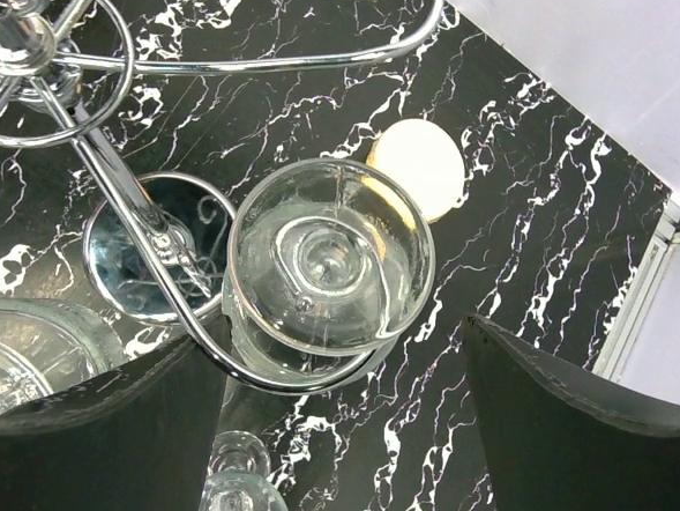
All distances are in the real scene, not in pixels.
Calculate the distance from the point at (x=439, y=84) to the point at (x=515, y=357).
About 19.5 inches
what depth is the point at (x=439, y=84) at
About 21.0 inches
Is it more than 30 inches from the camera to the point at (x=194, y=91)? Yes or no?
No
